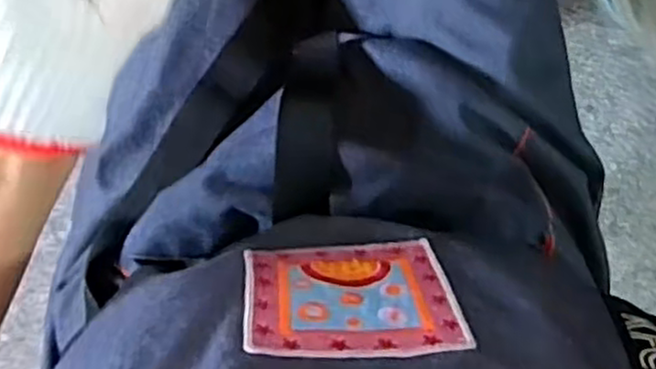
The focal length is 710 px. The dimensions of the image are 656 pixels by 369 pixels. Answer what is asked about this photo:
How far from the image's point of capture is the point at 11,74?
0.251 m

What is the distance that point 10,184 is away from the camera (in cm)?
27.4

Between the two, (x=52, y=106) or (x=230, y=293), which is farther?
(x=230, y=293)

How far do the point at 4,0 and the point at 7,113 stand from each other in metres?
0.037

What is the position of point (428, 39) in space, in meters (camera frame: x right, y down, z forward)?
(0.071, -0.102, 0.488)

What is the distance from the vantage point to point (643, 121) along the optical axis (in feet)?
3.750

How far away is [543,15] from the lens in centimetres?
50.6

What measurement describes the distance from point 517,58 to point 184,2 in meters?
0.230

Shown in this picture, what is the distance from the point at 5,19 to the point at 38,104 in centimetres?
3.0

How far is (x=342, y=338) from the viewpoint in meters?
0.268

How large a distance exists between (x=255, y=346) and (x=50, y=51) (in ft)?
0.398

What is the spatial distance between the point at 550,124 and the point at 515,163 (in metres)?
0.054

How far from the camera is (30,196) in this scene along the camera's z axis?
0.923ft

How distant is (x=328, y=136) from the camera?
42.9 centimetres

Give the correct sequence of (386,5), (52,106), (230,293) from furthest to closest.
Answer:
1. (386,5)
2. (230,293)
3. (52,106)

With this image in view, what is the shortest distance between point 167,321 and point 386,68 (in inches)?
10.03

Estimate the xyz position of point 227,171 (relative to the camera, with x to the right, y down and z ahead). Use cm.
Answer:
(-5.5, -1.0, 43.1)

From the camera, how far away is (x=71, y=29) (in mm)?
260

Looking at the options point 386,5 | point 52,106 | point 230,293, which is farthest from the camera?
point 386,5

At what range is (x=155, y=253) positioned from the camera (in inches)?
17.19

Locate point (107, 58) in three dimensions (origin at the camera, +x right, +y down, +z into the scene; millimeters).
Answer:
(-77, -47, 270)

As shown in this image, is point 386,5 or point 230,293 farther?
point 386,5
